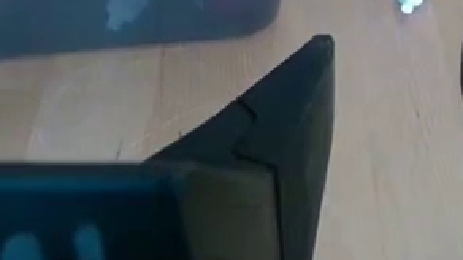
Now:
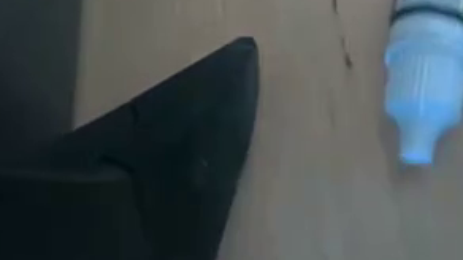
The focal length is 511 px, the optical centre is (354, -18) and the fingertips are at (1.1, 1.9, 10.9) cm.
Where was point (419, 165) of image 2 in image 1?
[407, 16]
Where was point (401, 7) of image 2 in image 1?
out of view
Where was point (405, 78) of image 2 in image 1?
out of view
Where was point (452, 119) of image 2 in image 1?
[419, 2]
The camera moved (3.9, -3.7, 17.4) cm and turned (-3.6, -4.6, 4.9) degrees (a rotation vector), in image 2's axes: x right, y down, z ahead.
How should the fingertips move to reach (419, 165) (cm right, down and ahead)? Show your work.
Same point in image 1: (407, 16)
Lens distortion: small
Corrected for the turn = (407, 16) rotated by (3.6, 4.6, -4.9) degrees = (450, -22)
Parallax in y = -22 - 165 = -187 px
Pixels from centre = -22 - (-18) = -4 px
Depth = (focal length * move down - pixels from centre * move ahead) / parallax = (511 * (-3.7) - (-4) * 17.4) / (-187) = (-1890.7 - (-69.6)) / (-187) = -1821.1 / (-187) = 9.7 cm
Right of the camera = (x - centre x) * depth / focal length = (419 - 354) * 9.7 / 511 = 1.2 cm
Down from the camera = (y - centre y) * depth / focal length = (165 - (-18)) * 9.7 / 511 = 3.5 cm
From the fingertips = (right, down, depth) - fingertips = (1.2, 3.5, 9.7) - (1.1, 1.9, 10.9) = (0.1, 1.6, -1.2) cm
Between the fingers? maybe
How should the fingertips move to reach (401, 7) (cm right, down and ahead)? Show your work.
Same point in image 1: out of view, so can't triangulate
Depth ~ 10.4 cm
Right of the camera = (x - centre x) * depth / focal length = (401 - 354) * 10.4 / 511 = 1.0 cm
Down from the camera = (y - centre y) * depth / focal length = (7 - (-18)) * 10.4 / 511 = 0.5 cm
From the fingertips = (right, down, depth) - fingertips = (1.0, 0.5, 10.4) - (1.1, 1.9, 10.9) = (-0.1, -1.4, -0.5) cm
Between the fingers? maybe
